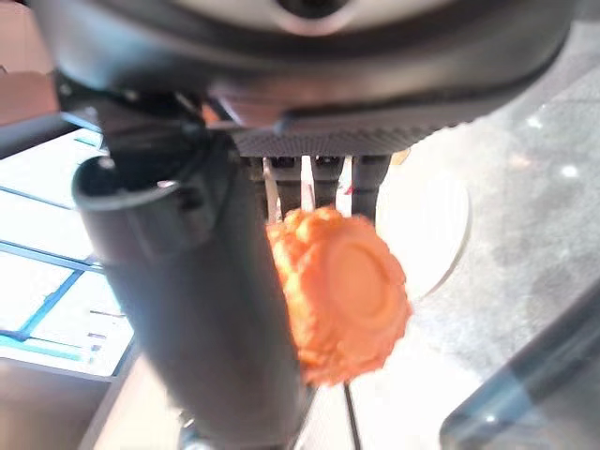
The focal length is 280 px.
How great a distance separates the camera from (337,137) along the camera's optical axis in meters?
0.064

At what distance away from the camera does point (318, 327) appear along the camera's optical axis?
99mm

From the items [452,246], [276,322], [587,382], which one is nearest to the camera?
[276,322]

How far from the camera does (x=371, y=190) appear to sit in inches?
5.16

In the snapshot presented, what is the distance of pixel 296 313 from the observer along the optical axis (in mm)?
102

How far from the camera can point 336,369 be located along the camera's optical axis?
0.105m

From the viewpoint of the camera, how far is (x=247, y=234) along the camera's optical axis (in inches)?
2.04

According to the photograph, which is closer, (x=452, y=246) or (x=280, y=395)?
(x=280, y=395)

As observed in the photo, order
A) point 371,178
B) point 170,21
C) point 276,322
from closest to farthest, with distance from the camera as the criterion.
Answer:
point 170,21
point 276,322
point 371,178

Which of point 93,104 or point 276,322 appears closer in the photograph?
point 93,104

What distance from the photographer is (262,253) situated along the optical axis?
5.7 cm

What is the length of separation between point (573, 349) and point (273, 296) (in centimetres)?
22.7

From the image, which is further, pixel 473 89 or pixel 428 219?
pixel 428 219

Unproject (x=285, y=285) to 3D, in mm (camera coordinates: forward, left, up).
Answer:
(98, 5, -18)

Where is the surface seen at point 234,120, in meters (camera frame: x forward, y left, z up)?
(0.049, 0.011, 0.020)

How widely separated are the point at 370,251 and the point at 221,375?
3.41 inches

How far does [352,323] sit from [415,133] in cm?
7.3

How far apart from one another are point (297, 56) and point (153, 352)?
57 mm

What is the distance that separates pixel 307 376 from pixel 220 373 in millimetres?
49

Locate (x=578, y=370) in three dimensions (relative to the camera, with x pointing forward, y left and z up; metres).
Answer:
(0.174, -0.178, -0.087)

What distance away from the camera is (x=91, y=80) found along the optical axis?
0.139 ft

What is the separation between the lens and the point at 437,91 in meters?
0.047

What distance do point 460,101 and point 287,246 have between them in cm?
8.0
